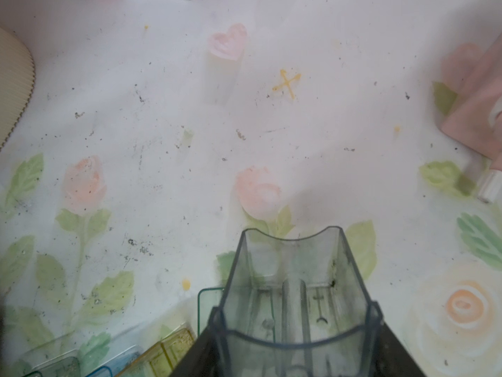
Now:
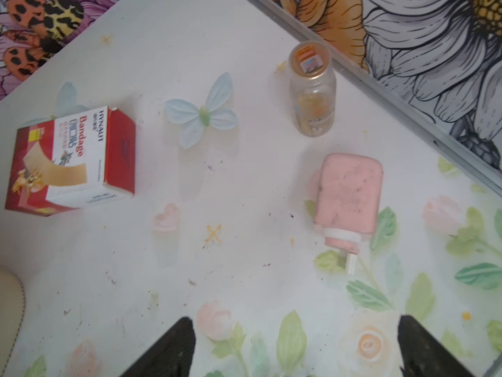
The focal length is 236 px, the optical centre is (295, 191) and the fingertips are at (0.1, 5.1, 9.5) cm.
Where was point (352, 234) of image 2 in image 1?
out of view
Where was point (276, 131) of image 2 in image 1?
out of view
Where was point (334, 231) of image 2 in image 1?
out of view
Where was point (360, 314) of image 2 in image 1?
[466, 262]
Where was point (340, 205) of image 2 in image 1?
out of view
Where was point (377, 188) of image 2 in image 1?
out of view
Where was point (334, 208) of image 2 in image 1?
out of view
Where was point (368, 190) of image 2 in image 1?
out of view
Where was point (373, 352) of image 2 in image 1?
[468, 317]
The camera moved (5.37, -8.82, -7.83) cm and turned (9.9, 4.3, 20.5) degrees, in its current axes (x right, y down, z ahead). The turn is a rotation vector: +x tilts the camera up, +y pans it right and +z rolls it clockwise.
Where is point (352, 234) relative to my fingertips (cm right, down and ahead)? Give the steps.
In image 1: out of view, so can't triangulate
Depth ≈ 19.5 cm
Right of the camera ≈ 4.7 cm
Down from the camera ≈ 3.3 cm
From the fingertips = (right, down, depth) − fingertips = (4.7, 3.3, 19.5) − (0.1, 5.1, 9.5) = (4.6, -1.8, 10.0) cm
Between the fingers? no
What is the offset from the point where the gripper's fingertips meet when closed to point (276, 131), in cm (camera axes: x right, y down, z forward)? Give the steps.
In image 1: out of view, so can't triangulate
Depth ≈ 31.2 cm
Right of the camera ≈ -2.4 cm
Down from the camera ≈ -7.3 cm
From the fingertips = (right, down, depth) − fingertips = (-2.4, -7.3, 31.2) − (0.1, 5.1, 9.5) = (-2.5, -12.4, 21.7) cm
Between the fingers? no
